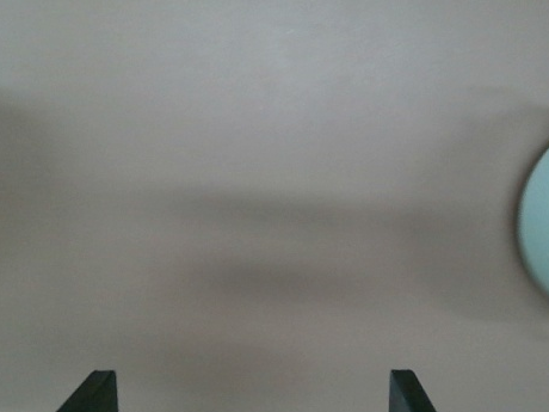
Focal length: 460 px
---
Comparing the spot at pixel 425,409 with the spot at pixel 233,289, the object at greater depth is the spot at pixel 233,289.
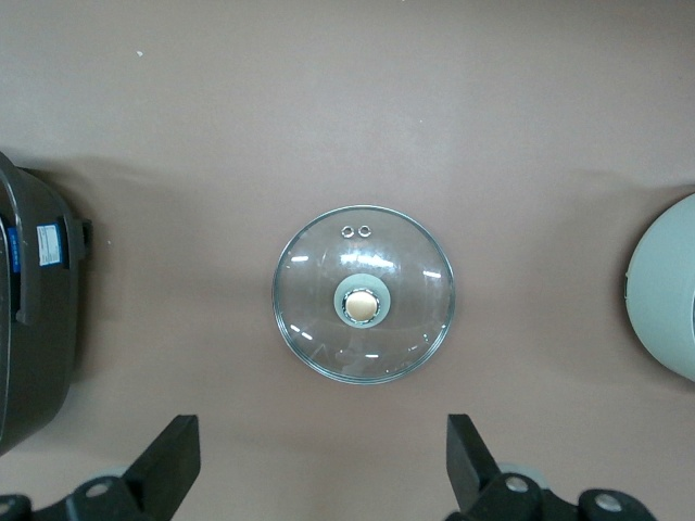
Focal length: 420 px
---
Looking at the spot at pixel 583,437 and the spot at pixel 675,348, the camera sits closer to the spot at pixel 675,348.
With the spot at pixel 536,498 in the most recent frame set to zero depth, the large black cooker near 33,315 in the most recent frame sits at 31.0 cm.
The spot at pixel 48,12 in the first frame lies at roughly 48.9 cm from the camera.
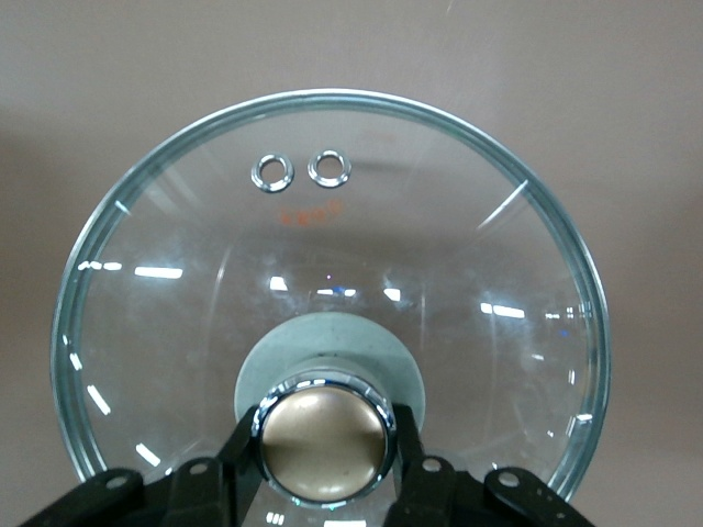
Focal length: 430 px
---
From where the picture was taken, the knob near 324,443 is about 13.0 cm away.
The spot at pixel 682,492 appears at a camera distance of 35.0 cm.
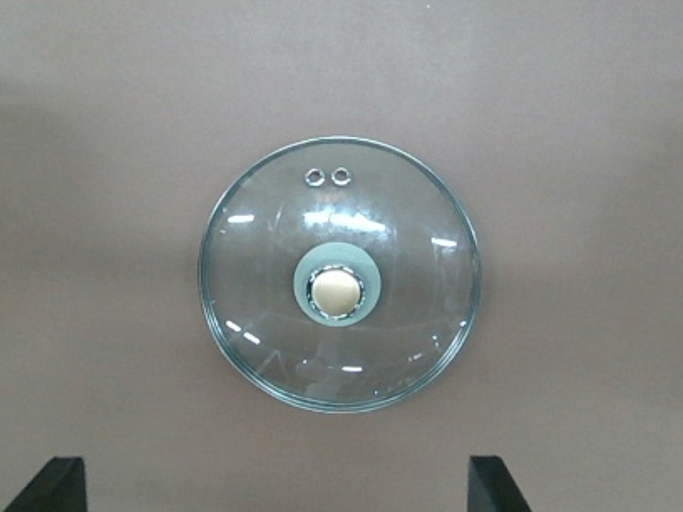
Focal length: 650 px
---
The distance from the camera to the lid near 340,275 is 50.6 cm.
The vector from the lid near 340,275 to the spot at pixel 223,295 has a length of 10.1 cm.
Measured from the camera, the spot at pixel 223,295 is 53.1 cm away.
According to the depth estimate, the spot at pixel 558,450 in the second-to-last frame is 19.7 cm from the camera.
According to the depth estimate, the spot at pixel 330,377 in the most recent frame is 54.1 cm from the camera.
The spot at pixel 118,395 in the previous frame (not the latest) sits 20.6 cm from the camera.
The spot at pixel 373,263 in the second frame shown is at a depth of 52.2 cm.
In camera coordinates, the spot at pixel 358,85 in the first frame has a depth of 49.3 cm.
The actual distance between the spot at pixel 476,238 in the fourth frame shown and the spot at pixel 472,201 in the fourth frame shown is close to 3.0 cm.
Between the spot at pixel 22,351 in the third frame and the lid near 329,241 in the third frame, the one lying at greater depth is the spot at pixel 22,351 in the third frame.
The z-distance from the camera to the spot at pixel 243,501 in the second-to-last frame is 12.9 cm.
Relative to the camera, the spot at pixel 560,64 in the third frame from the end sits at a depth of 49.1 cm.
